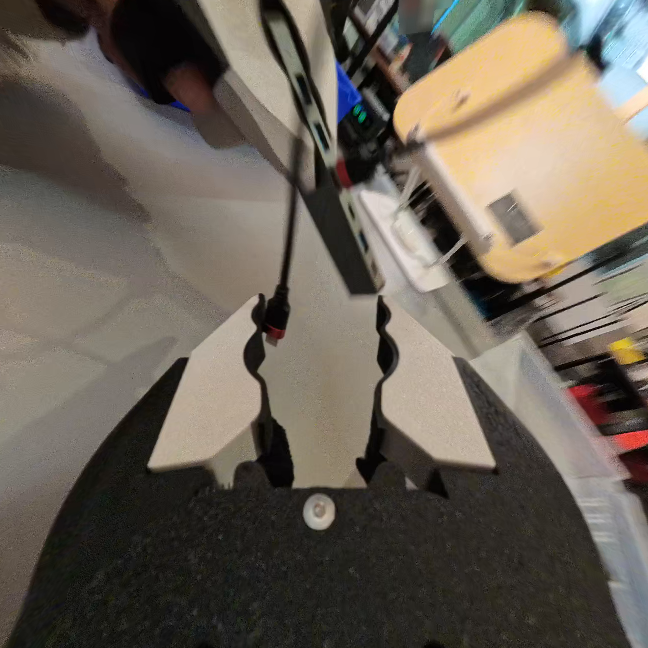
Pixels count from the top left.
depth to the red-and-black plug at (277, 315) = 13.4 centimetres.
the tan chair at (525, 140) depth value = 37.8 centimetres.
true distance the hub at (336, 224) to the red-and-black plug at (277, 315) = 6.1 centimetres.
